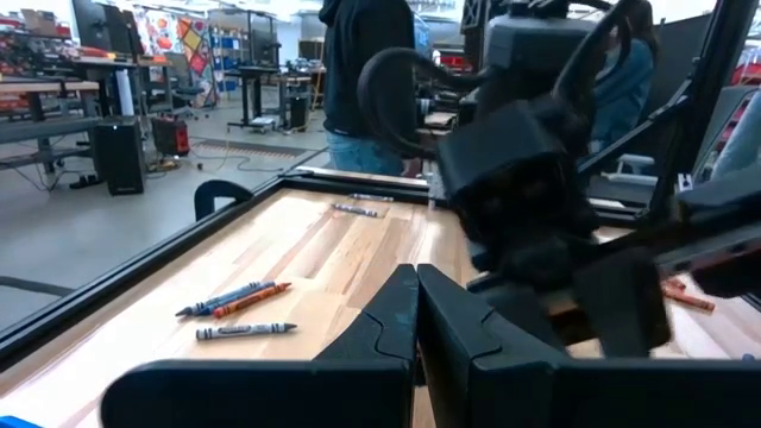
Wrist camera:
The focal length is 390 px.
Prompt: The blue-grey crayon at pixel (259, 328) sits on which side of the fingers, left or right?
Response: left

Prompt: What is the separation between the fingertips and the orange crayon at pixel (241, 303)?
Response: 34.8 cm

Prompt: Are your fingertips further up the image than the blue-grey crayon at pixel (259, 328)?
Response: yes

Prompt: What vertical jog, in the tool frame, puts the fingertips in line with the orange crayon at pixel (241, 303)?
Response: down: 17.1 cm

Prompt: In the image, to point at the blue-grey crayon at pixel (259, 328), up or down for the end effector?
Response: down

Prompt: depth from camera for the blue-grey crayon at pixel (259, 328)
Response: 37.3 cm

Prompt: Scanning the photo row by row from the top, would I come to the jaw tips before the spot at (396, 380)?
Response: yes

